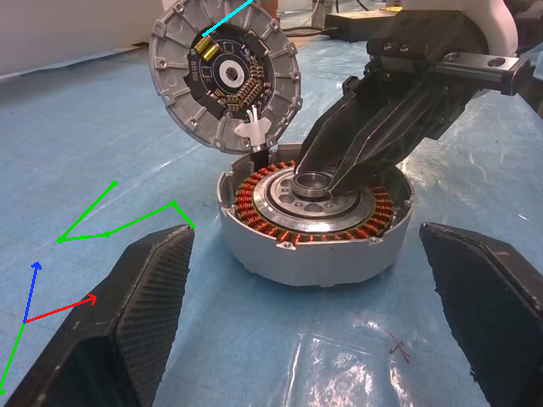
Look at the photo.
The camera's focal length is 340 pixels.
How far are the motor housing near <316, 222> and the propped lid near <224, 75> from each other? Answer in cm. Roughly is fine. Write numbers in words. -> Ten centimetres.
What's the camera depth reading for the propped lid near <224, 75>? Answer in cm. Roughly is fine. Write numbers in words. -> Nineteen centimetres.
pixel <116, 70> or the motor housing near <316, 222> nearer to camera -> The motor housing near <316, 222>.
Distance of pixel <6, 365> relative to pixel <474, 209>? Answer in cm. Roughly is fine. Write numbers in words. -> Twenty-five centimetres.
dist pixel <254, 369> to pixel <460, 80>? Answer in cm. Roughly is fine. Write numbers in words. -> Fifteen centimetres.
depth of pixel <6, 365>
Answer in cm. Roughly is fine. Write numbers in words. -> Twelve centimetres.
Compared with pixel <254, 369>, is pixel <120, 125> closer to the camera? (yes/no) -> No.
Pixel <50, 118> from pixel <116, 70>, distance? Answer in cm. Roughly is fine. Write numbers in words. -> Twenty-one centimetres.
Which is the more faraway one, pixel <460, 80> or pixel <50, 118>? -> Pixel <50, 118>.
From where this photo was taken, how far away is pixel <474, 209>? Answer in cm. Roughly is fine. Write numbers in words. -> Twenty-one centimetres.
